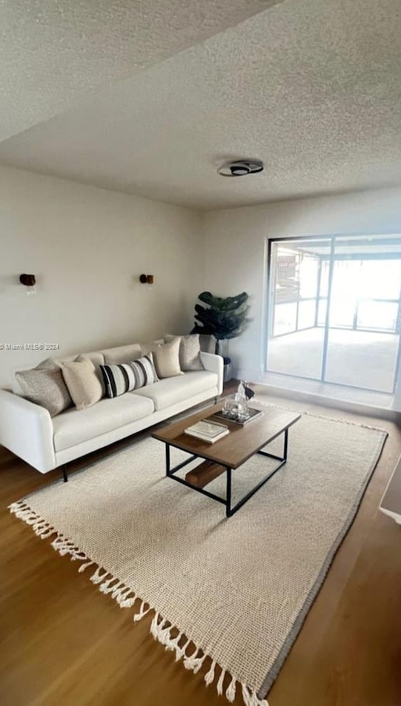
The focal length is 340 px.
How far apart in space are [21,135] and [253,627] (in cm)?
312

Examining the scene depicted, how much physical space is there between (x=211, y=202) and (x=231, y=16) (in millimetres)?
3653

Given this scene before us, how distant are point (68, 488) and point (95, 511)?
380mm

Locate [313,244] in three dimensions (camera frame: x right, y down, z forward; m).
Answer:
(1.54, -1.48, 4.58)

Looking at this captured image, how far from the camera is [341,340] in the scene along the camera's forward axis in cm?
680

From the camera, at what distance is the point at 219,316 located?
4664 mm

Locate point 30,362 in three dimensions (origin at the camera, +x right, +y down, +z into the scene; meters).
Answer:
(-1.69, 0.09, 3.35)

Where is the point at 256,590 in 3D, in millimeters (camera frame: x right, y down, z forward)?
(280, 1196, 1730)

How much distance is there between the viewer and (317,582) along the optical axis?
70.2 inches

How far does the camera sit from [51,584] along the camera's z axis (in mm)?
1763

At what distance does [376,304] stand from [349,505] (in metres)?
3.58

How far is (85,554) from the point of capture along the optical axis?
1.93 m

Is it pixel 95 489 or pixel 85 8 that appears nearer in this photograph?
pixel 85 8

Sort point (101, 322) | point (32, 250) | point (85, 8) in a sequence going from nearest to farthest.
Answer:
point (85, 8)
point (32, 250)
point (101, 322)

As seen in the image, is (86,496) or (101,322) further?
(101,322)

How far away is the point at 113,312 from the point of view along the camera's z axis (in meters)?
4.03

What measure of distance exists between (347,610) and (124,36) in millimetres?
2456

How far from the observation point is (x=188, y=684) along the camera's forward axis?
1342 mm

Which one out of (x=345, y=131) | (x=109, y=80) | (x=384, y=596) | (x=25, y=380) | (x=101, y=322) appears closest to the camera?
(x=109, y=80)

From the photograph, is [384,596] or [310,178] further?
[310,178]

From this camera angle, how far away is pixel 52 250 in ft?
11.0

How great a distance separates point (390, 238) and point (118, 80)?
3911 millimetres

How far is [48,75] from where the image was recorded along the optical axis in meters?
1.19
